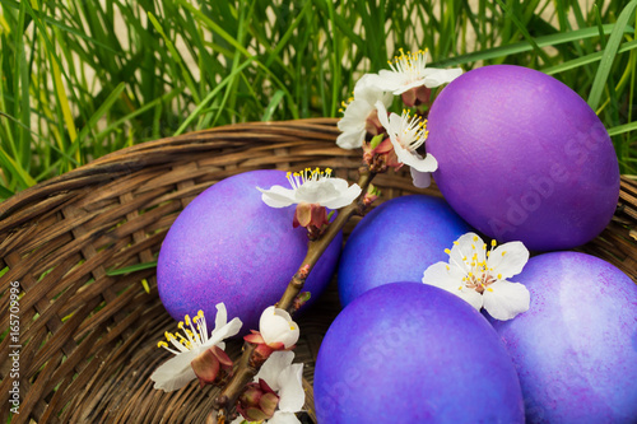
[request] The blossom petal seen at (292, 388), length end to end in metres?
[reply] 0.012m
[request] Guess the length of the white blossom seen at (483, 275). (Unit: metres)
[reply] 0.027m
